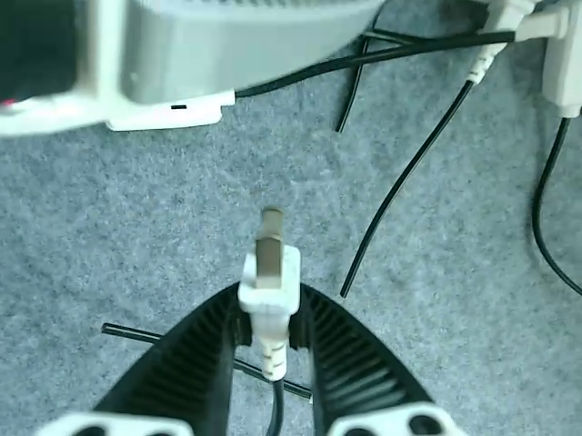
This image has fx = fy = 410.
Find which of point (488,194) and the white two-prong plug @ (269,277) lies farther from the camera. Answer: Point (488,194)
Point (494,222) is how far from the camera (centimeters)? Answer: Roughly 24.2 centimeters
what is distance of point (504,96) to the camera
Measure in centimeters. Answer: Roughly 22.3 centimeters
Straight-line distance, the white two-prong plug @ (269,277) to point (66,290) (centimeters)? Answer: Roughly 15.6 centimeters
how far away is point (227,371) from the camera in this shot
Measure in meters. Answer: Roughly 0.099 meters
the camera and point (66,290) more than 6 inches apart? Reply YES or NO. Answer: YES
